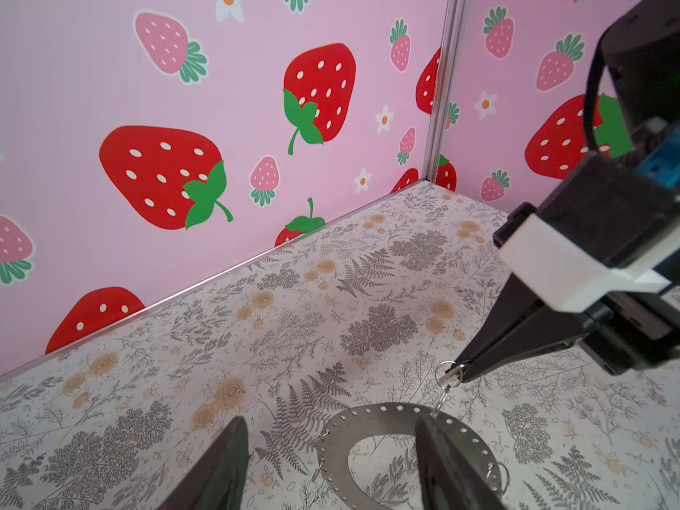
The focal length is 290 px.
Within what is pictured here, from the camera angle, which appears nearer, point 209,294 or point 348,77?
point 209,294

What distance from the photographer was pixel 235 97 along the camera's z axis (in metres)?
0.504

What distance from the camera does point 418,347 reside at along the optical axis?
0.446m

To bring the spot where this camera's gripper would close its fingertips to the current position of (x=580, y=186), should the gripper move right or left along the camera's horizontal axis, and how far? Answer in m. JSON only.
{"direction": "right", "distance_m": 0.084}

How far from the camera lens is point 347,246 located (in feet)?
2.142

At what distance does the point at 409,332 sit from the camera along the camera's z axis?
46.7cm

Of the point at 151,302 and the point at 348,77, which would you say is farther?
the point at 348,77

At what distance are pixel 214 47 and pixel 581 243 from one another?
54.4cm

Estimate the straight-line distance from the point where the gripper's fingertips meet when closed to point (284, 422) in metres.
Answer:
0.318

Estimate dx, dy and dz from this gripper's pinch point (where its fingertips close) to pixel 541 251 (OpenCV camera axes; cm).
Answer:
(7.7, -5.6, 1.6)

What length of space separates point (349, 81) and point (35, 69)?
50.4 centimetres

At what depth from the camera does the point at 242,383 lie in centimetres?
40.5

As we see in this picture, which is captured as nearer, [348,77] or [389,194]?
[348,77]

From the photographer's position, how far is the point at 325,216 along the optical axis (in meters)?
0.752

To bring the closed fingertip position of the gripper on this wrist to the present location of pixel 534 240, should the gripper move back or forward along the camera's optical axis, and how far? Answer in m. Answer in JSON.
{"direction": "forward", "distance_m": 0.017}

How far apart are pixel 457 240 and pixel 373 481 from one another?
494 mm

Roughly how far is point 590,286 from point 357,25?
0.661 meters

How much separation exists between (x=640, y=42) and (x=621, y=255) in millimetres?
111

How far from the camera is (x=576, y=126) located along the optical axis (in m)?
0.625

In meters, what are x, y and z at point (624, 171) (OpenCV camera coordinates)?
(0.088, -0.024, 0.092)

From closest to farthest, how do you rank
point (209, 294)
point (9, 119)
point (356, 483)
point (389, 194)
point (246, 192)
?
point (356, 483)
point (9, 119)
point (209, 294)
point (246, 192)
point (389, 194)

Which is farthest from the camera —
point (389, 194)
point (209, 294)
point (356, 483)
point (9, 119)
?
point (389, 194)

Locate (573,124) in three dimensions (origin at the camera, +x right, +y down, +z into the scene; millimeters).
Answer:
(494, -257, 628)

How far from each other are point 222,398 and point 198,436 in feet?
0.162

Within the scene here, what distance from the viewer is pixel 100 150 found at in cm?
41.6

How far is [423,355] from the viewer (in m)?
0.433

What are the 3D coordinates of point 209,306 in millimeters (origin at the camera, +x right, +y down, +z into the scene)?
(-245, 91, 523)
